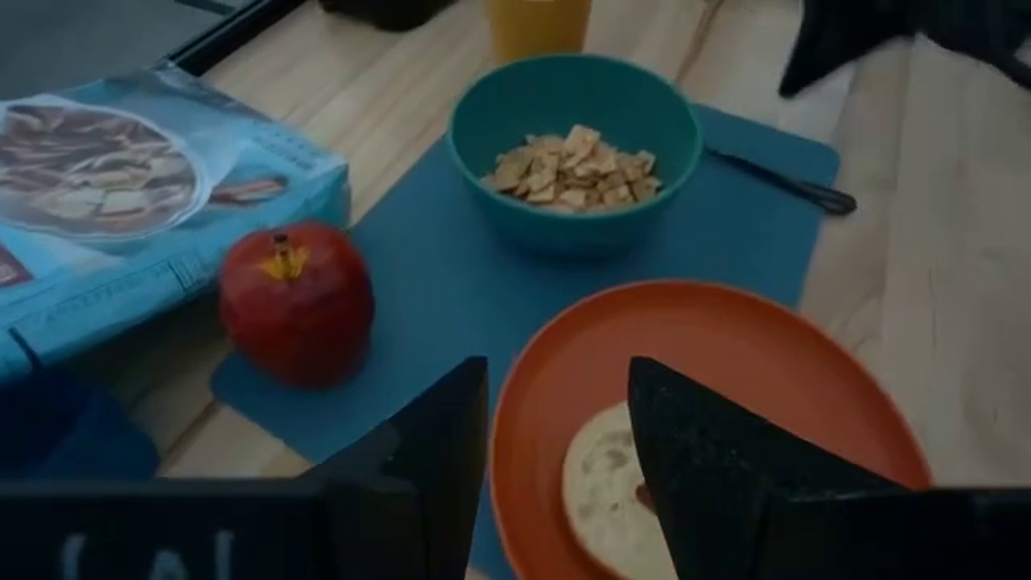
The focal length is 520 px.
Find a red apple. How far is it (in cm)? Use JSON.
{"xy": [295, 300], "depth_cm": 22.7}
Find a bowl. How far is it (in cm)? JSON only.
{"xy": [545, 94], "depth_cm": 36.6}
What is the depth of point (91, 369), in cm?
30.1
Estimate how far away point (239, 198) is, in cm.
29.9
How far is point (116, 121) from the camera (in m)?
0.33
